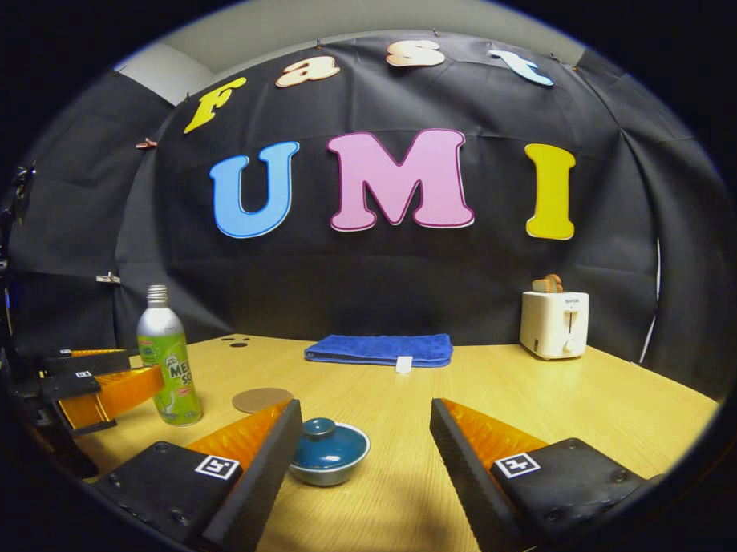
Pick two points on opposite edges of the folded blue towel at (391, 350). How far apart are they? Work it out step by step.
Actual size ≈ 35.1 cm
Opposite edges: (305, 350), (452, 350)
Size in pixels = 452 - 305 = 147 px
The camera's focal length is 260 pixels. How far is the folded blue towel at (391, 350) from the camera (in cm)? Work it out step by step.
Depth = focal length × actual size / size in pixels = 260 × 35.1 / 147 = 62.1 cm
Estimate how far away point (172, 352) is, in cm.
21.8
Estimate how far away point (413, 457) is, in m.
0.205
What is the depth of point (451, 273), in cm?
64.9
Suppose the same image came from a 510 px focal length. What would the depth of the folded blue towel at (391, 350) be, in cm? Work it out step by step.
Depth = focal length × actual size / size in pixels = 510 × 35.1 / 147 = 121.8 cm
